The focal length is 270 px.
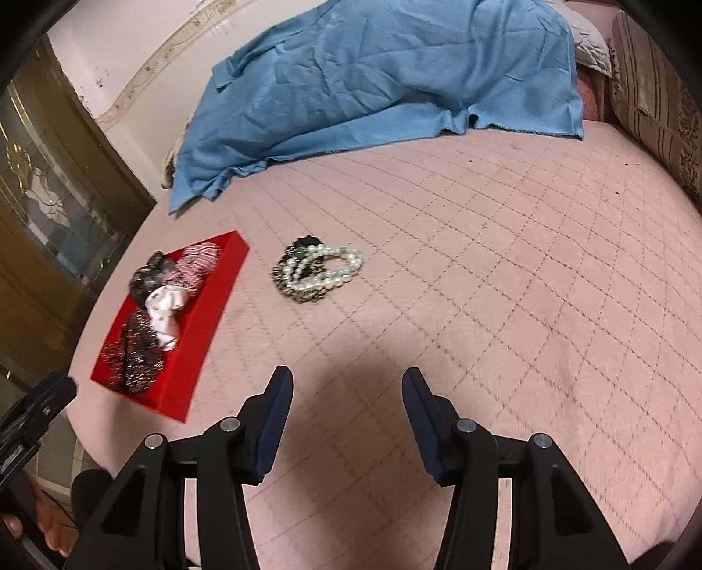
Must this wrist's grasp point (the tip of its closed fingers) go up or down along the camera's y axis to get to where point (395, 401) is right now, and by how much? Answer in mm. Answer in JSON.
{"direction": "down", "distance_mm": 29}

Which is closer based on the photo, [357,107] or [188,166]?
[357,107]

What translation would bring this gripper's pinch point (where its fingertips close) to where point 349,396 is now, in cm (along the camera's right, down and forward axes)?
(0.1, 3.0, 5.3)

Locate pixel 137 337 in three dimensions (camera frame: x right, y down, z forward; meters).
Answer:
(-0.236, 0.039, 0.236)

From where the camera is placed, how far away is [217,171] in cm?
54.7

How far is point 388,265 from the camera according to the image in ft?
0.798

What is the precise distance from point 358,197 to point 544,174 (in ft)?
0.808

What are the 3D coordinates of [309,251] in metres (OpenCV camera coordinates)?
(-0.037, -0.052, 0.268)

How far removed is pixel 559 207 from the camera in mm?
206

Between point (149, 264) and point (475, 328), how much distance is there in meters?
0.433

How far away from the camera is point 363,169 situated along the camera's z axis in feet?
1.185

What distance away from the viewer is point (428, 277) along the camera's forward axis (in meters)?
0.220

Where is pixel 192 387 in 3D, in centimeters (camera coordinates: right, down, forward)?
(-15.4, 8.5, 22.9)

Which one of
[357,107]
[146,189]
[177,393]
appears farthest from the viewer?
[146,189]

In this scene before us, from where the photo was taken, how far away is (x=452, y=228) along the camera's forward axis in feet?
0.793

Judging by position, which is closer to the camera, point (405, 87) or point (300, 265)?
point (300, 265)

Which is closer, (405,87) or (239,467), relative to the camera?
(239,467)

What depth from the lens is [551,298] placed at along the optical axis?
0.544 ft

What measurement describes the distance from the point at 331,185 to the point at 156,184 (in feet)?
3.897

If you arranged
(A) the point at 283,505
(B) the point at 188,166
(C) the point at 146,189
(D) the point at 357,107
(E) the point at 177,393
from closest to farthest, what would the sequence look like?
(A) the point at 283,505 → (E) the point at 177,393 → (D) the point at 357,107 → (B) the point at 188,166 → (C) the point at 146,189

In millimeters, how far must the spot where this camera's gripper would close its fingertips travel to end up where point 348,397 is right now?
61

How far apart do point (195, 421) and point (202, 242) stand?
0.793ft

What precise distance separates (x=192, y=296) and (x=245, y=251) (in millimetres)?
90

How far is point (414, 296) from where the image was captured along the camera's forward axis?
214 millimetres

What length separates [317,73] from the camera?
14.23 inches

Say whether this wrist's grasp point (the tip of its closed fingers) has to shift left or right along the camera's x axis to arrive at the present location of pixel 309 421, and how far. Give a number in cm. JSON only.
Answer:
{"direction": "left", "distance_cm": 2.7}

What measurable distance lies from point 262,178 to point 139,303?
337 millimetres
